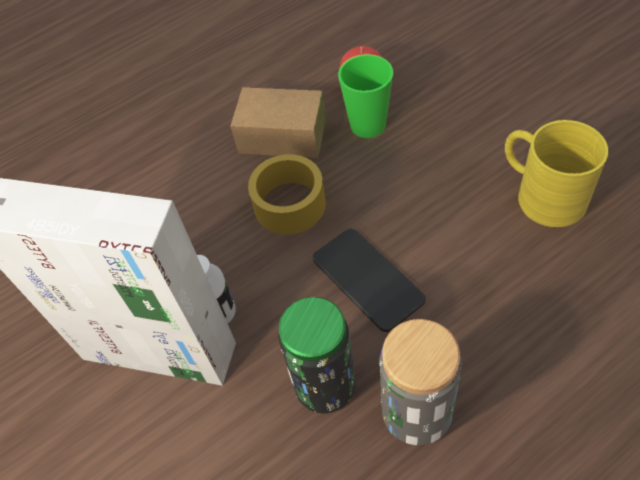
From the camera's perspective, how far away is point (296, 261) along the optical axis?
33.96 inches

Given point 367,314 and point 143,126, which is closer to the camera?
point 367,314

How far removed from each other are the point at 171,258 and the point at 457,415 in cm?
35.6

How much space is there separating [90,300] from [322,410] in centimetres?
26.8

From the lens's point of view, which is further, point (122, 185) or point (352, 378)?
point (122, 185)

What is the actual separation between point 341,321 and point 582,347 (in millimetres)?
302

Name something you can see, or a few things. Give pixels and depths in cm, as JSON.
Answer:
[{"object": "jar", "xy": [318, 354], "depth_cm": 62.6}, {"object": "box", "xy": [279, 122], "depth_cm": 92.1}]

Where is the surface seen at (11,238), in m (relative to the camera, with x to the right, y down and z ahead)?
(-0.263, -0.001, 0.582)

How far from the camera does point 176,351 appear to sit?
0.719 metres

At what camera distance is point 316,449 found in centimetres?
72.7

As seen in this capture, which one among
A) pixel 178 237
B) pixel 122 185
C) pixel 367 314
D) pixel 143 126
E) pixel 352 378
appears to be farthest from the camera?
pixel 143 126

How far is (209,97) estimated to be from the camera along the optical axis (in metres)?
1.045

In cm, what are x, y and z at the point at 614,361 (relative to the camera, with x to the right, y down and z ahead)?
(32.4, 13.4, 75.1)

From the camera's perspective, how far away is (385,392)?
647 mm

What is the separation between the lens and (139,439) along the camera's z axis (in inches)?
29.57

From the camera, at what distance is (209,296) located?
2.284 feet

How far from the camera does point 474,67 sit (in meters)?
1.028

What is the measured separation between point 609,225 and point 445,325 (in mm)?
251
